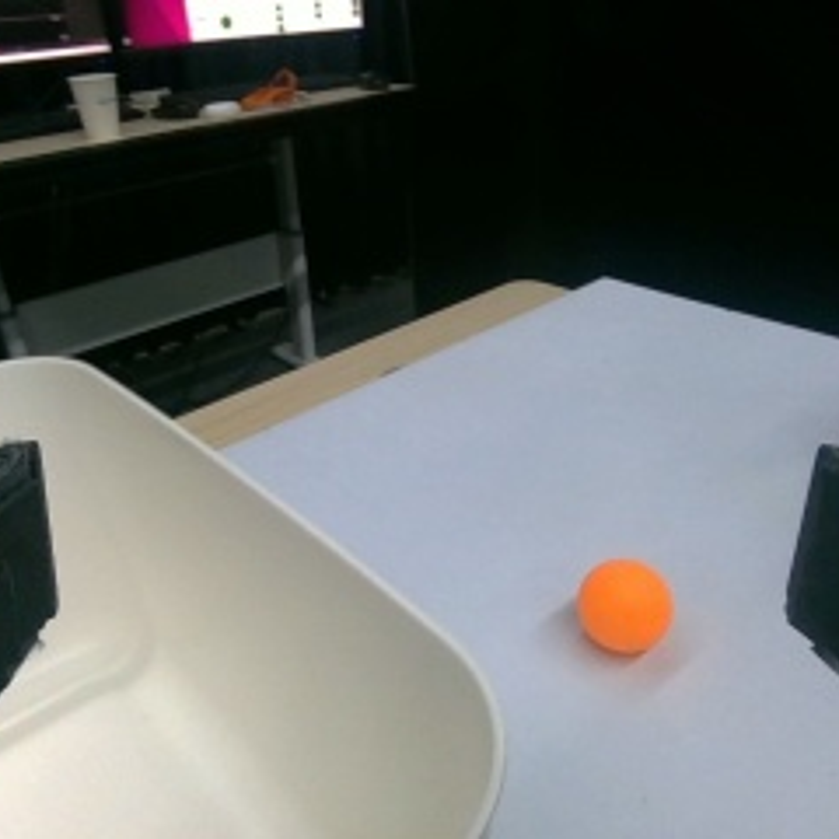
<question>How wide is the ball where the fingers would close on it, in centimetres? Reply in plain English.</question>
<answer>4.1 cm</answer>
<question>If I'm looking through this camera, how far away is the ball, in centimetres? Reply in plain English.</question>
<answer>The camera is 32.2 cm from the ball.</answer>
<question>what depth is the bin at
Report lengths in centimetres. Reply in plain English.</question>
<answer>20.8 cm.</answer>
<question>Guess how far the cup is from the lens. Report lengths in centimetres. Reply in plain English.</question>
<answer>Roughly 130.7 cm from the viewpoint.</answer>
